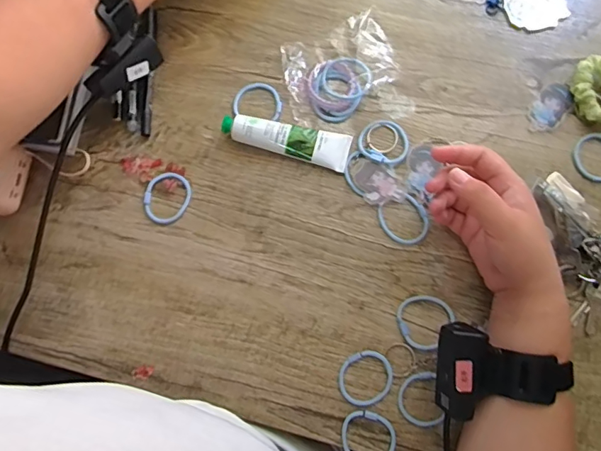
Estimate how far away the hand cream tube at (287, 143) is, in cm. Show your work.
Edges: (221, 123), (348, 155)
Actual span ≈ 12.4 cm
Span in the image = √((348 - 221)² + (155 - 123)²) = 131 px
Focal length ≈ 480 px
Distance from the camera = focal length × actual span / span in the image = 480 × 12.4 / 131 = 45.4 cm
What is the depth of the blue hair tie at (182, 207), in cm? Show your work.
Edges: (167, 172), (167, 225)
Actual span ≈ 5.1 cm
Span in the image = 225 - 172 = 53 px
Distance from the camera = focal length × actual span / span in the image = 480 × 5.1 / 53 = 46.2 cm
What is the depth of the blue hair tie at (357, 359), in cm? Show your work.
Edges: (365, 350), (365, 407)
Actual span ≈ 5.0 cm
Span in the image = 407 - 350 = 57 px
Distance from the camera = focal length × actual span / span in the image = 480 × 5.0 / 57 = 42.1 cm
